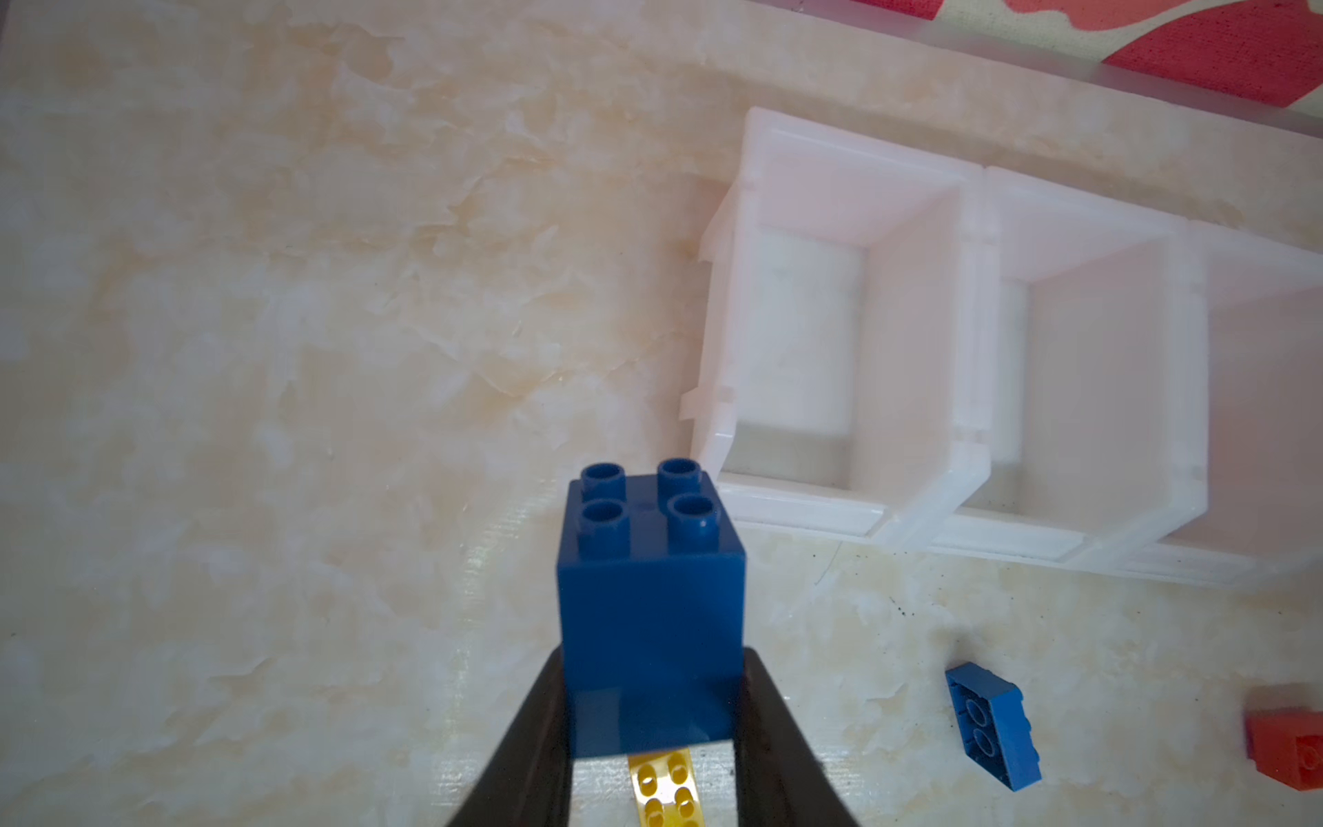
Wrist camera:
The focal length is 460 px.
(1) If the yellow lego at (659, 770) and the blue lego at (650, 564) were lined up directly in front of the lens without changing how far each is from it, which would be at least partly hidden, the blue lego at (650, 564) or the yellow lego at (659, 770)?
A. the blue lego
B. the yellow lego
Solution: B
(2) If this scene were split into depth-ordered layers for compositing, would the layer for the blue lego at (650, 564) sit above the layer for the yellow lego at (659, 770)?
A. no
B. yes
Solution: B
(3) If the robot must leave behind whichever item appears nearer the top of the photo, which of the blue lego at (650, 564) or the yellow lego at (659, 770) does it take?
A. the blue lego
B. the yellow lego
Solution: B
